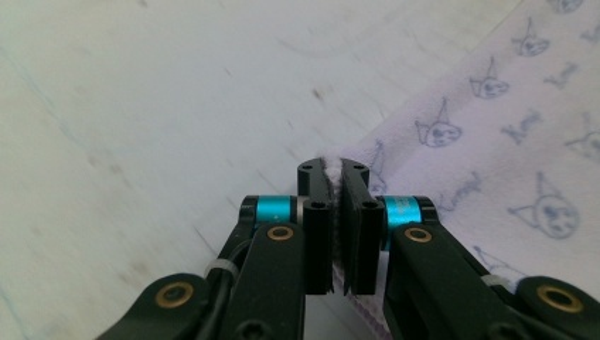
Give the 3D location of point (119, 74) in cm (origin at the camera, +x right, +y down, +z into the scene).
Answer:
(-11.1, -5.9, 18.7)

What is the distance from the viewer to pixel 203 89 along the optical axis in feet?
0.59

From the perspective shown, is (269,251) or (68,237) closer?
(269,251)

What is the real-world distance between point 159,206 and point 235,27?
134 mm

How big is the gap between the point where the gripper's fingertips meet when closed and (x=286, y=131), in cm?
6.3

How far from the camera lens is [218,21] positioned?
21.4 cm

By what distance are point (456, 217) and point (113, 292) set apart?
14.2 centimetres

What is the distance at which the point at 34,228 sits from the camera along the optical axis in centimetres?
13.7

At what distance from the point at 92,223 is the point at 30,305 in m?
0.04

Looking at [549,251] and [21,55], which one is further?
[21,55]

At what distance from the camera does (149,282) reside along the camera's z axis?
0.414 ft

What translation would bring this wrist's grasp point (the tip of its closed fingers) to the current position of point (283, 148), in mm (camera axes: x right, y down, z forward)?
(-18, -19, 47)

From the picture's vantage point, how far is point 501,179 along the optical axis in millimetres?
134

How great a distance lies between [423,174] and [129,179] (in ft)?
0.46

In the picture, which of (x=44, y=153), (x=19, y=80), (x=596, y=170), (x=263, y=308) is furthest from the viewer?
(x=19, y=80)

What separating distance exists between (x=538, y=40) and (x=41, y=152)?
29.0cm

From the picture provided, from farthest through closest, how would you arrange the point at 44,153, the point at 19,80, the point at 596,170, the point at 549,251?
the point at 19,80, the point at 44,153, the point at 596,170, the point at 549,251

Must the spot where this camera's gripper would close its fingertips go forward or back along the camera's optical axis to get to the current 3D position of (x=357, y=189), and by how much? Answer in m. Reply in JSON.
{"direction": "back", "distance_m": 0.027}

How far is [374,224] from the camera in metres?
0.08

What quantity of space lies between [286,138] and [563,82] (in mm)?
159

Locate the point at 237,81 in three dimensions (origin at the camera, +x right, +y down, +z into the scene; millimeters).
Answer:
(-38, -53, 185)

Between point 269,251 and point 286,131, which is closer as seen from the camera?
point 269,251

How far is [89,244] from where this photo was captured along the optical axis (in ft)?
0.44

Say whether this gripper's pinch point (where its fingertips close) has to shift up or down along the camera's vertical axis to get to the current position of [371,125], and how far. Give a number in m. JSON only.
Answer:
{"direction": "up", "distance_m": 0.032}

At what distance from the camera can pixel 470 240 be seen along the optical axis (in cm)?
11.6

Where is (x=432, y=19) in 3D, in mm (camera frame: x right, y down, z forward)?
(95, -108, 219)

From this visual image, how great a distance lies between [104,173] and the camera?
0.15 meters
